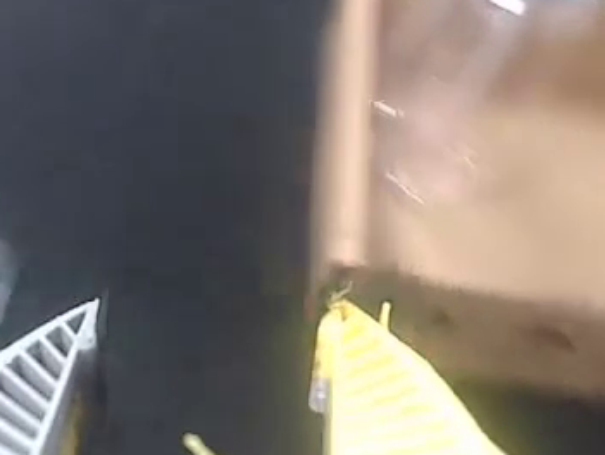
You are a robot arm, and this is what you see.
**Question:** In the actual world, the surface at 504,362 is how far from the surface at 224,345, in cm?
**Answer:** Approx. 8.6 centimeters.

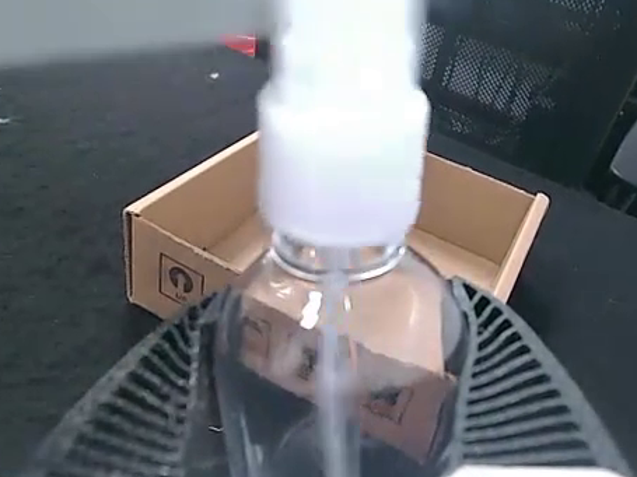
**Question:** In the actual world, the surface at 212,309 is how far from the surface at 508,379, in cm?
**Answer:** Approx. 5.1 centimeters.

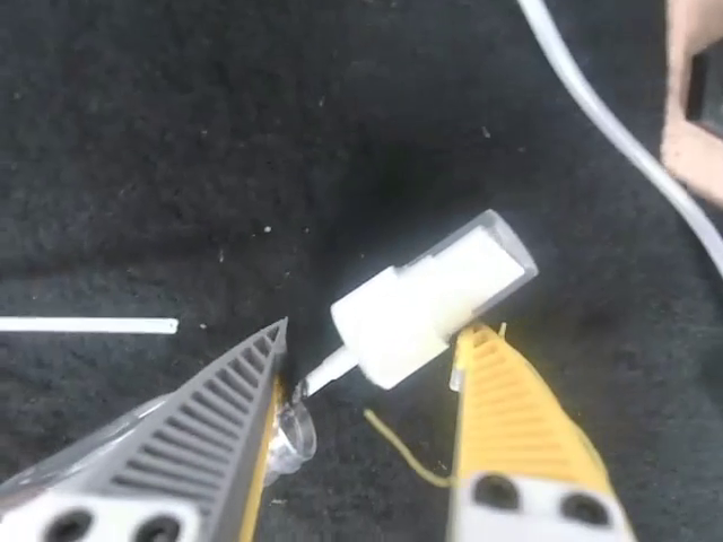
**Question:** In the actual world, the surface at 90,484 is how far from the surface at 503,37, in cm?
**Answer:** Approx. 11.6 centimeters.

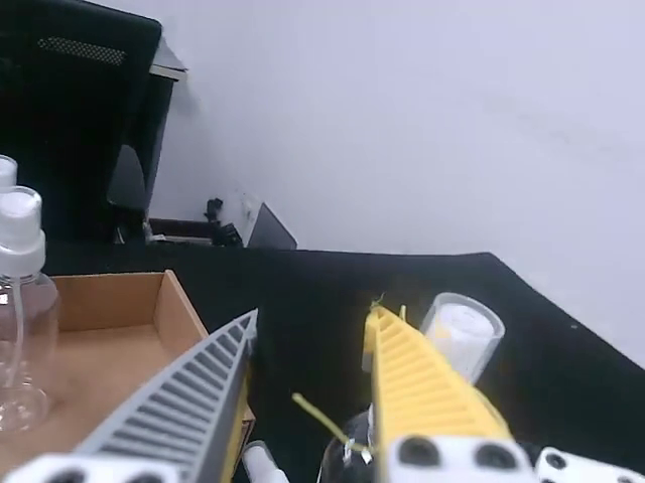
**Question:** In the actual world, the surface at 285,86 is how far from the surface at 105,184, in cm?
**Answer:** Approx. 74.5 centimeters.

